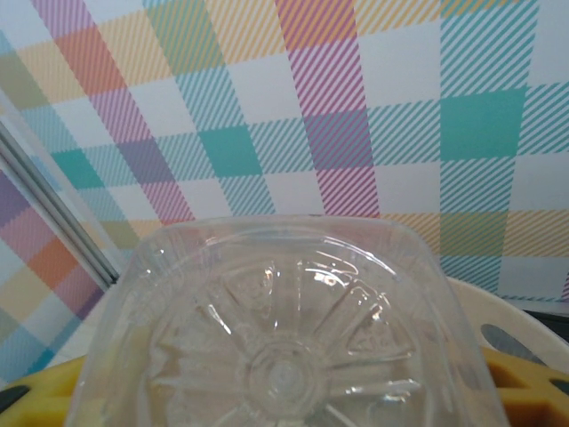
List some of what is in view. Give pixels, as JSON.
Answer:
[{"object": "clear bottle", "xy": [284, 347]}]

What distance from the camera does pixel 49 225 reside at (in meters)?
0.77

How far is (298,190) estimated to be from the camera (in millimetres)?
569

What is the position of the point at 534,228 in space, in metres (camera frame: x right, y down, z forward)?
(0.360, 0.019, 0.489)

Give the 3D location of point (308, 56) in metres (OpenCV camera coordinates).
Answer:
(0.035, -0.196, 0.431)

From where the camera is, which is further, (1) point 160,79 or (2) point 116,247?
(2) point 116,247

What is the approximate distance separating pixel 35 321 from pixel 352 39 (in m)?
0.82

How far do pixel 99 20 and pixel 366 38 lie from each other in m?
0.36

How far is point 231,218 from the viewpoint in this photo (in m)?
0.65

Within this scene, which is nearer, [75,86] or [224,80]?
[224,80]

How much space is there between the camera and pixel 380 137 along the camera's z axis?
47.1 centimetres

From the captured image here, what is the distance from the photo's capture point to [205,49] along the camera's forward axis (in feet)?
1.52

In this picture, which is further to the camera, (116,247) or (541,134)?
(116,247)

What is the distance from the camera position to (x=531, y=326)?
0.744ft

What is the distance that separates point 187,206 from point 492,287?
0.56 m

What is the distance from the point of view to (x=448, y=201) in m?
0.50

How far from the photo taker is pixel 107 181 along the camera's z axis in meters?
0.69

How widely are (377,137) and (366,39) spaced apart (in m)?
0.12
